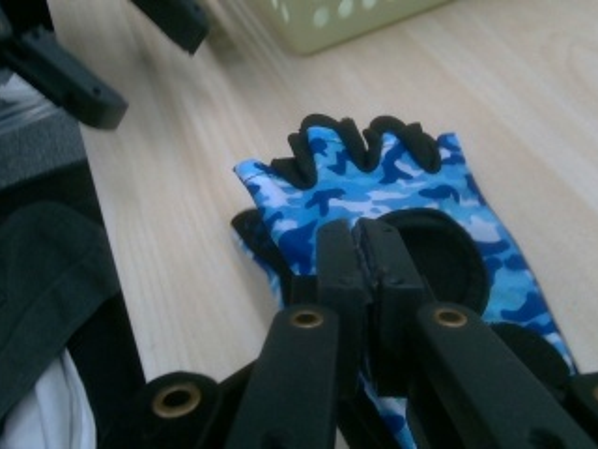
Of the point at (481,158) and the blue camouflage fabric fingerless glove @ (387,201), the shallower in depth is the blue camouflage fabric fingerless glove @ (387,201).
The real-world distance between the blue camouflage fabric fingerless glove @ (387,201) and the point at (441,345) is approximately 9.2 centimetres.
The range from the camera to the point at (582,90) is 20.0 centimetres.
The vector from the point at (481,158) to the point at (582,90) has a length of 7.2 centimetres.
